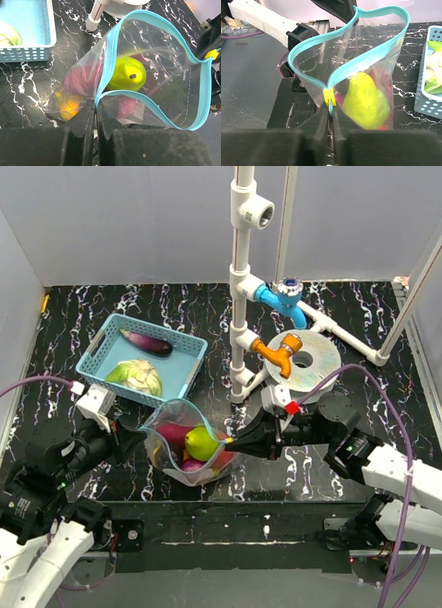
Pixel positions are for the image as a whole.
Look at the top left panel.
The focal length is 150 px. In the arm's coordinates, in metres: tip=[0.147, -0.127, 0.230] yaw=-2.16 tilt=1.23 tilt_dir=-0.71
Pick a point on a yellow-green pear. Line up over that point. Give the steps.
Yellow-green pear: pixel (126, 73)
Where the gripper would land: (95, 102)
Gap right in the image ≈ 0.063 m
Gap up in the image ≈ 0.058 m
Image right, in the arm's axes = (cos(yaw), sin(yaw)) = (cos(-2.16), sin(-2.16)) = (-0.556, -0.831)
Image up, in the arm's axes = (-sin(yaw), cos(yaw)) = (0.831, -0.556)
Move = gap right × image right + gap up × image up = 0.063 × (-0.556, -0.831) + 0.058 × (0.831, -0.556) = (0.013, -0.085) m
Goal = tip + move = (0.147, -0.127) + (0.013, -0.085) = (0.160, -0.212) m
Distance to move = √(0.013² + (-0.085)²) = 0.086 m
Lined up before moving (within 0.02 m)? 0.086 ≥ 0.02, so no
